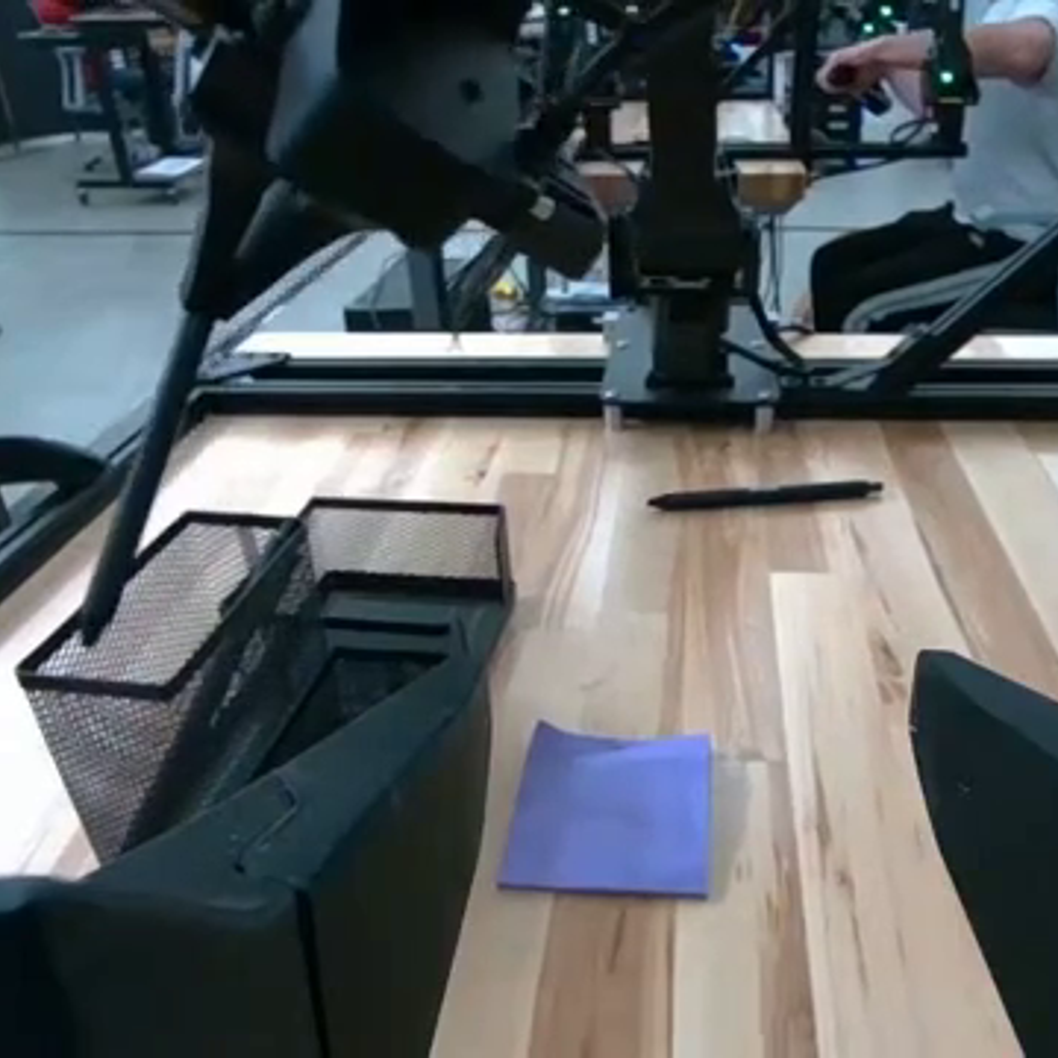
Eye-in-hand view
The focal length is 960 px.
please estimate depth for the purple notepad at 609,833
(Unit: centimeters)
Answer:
36.9 cm, roughly.
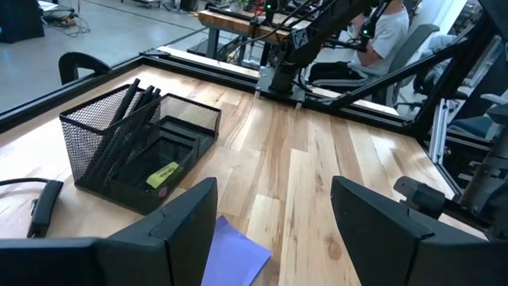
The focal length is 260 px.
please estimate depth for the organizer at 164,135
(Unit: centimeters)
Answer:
36.6 cm, roughly.
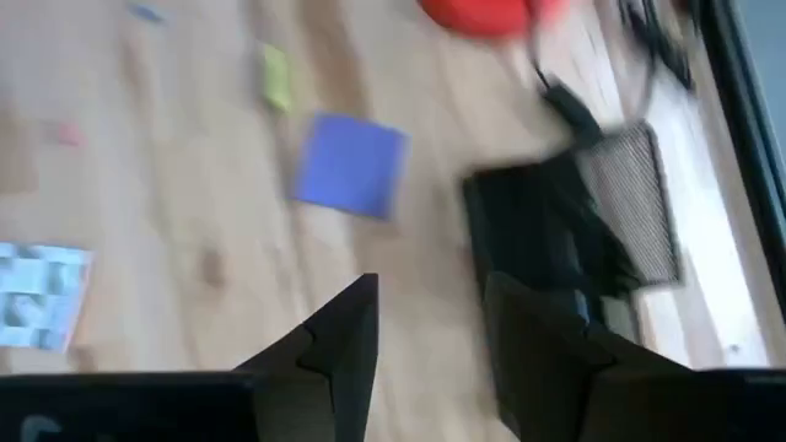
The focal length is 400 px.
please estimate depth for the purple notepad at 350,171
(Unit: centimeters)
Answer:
32.6 cm, roughly.
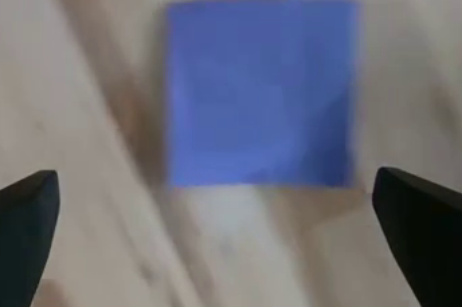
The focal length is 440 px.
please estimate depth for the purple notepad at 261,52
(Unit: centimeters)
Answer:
17.5 cm, roughly.
